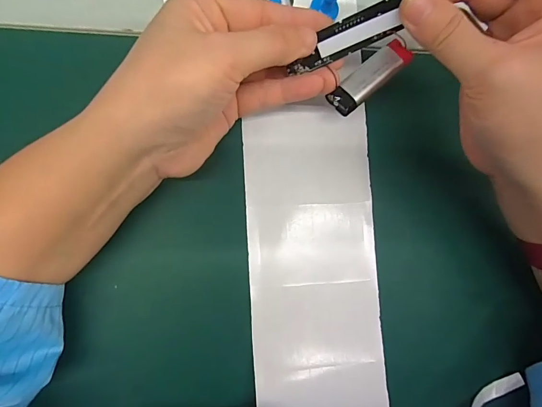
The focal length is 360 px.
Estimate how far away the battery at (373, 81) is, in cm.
20.6
